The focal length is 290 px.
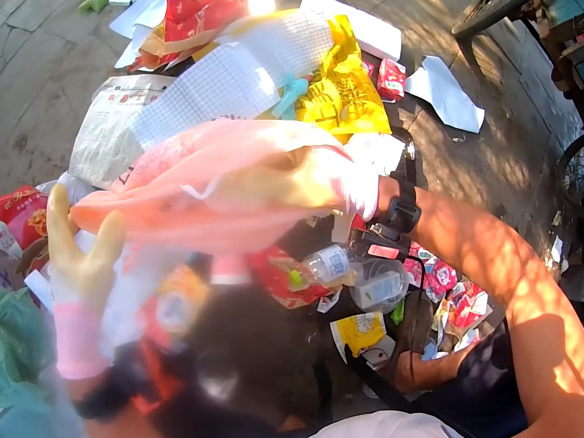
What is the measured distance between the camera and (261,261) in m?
0.55

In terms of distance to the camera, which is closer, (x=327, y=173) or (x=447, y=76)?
(x=327, y=173)

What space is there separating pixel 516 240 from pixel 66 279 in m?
0.47

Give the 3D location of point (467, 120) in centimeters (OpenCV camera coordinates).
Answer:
(55.0, -32.1, 73.4)

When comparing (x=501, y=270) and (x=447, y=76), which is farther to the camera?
(x=447, y=76)

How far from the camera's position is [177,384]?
49.1cm

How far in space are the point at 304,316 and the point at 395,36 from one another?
0.81m

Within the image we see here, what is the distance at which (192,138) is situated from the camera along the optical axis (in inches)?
10.94

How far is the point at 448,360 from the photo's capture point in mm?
435

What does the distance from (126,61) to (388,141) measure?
2.168ft

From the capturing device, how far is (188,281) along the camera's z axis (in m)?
0.51

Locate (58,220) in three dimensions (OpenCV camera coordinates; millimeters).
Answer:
(-232, -7, 219)

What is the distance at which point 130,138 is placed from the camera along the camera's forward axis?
493 millimetres

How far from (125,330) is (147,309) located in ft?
0.24

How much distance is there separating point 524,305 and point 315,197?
0.26 metres

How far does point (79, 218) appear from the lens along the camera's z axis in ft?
0.95

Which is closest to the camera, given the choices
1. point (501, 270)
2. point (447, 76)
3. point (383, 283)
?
point (501, 270)

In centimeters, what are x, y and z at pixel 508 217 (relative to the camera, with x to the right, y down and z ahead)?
(72.9, -3.6, 76.3)

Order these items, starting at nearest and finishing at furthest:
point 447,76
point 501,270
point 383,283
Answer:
point 501,270, point 383,283, point 447,76

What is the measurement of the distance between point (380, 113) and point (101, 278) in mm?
634

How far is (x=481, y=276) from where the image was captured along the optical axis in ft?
0.93

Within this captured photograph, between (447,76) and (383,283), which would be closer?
(383,283)

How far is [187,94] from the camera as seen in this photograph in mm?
495
